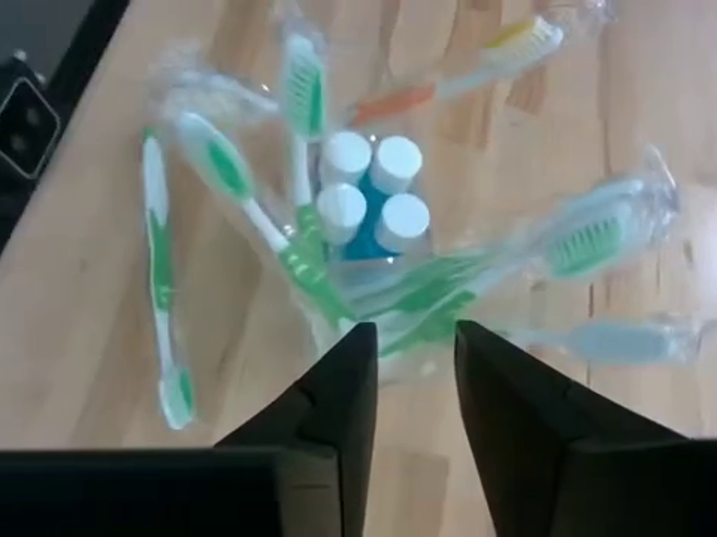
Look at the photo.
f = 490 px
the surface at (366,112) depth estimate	35.0 centimeters.
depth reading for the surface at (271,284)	29.8 centimeters.
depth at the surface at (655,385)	32.2 centimeters.
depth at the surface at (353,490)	7.1 centimeters.
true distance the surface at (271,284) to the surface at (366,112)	14.4 centimeters.
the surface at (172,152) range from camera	31.2 centimeters.
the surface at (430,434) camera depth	28.7 centimeters.
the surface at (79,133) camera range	30.6 centimeters.
